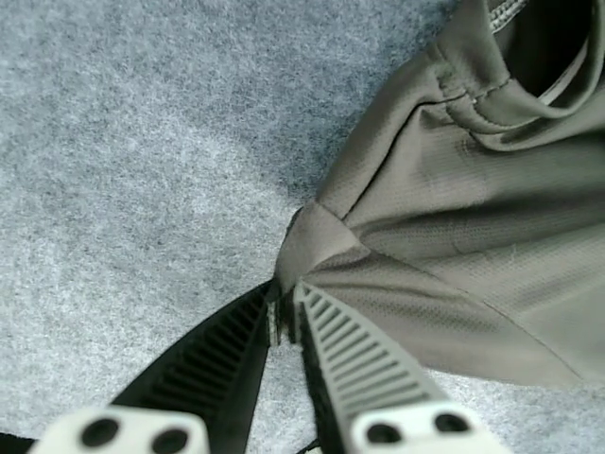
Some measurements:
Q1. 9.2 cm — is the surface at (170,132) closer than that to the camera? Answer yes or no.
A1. No

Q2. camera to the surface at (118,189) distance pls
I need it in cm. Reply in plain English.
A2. 18.9 cm, roughly.

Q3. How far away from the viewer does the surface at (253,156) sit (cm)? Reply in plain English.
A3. 18.2 cm from the camera.

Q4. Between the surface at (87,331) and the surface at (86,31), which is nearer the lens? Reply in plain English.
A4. The surface at (86,31) is nearer.

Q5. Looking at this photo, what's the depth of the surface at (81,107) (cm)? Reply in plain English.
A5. Estimated at 17.2 cm.

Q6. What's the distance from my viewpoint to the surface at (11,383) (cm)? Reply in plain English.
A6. The camera is 24.5 cm from the surface at (11,383).

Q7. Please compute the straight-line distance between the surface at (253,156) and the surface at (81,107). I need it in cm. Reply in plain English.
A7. 7.1 cm

